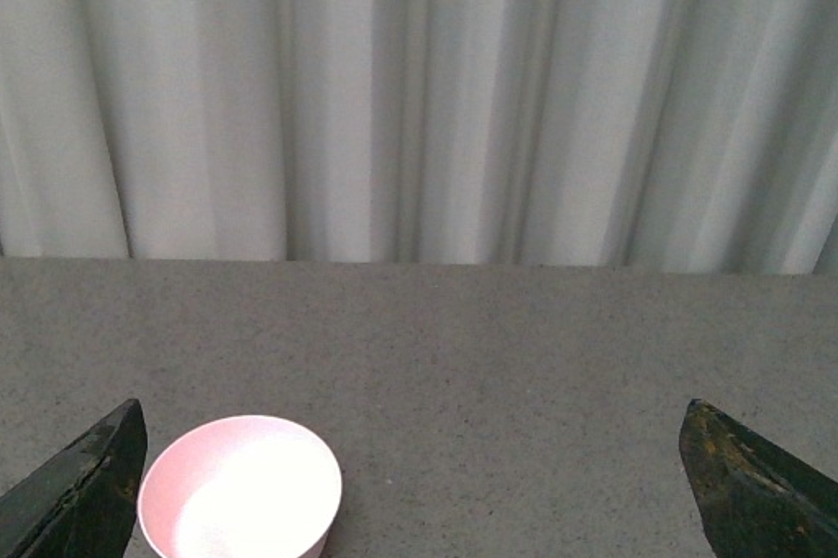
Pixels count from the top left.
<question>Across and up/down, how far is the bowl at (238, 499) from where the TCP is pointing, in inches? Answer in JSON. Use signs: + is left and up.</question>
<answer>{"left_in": 3, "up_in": -11}</answer>
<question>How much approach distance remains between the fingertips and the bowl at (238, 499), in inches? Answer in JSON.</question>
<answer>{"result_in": 9}</answer>
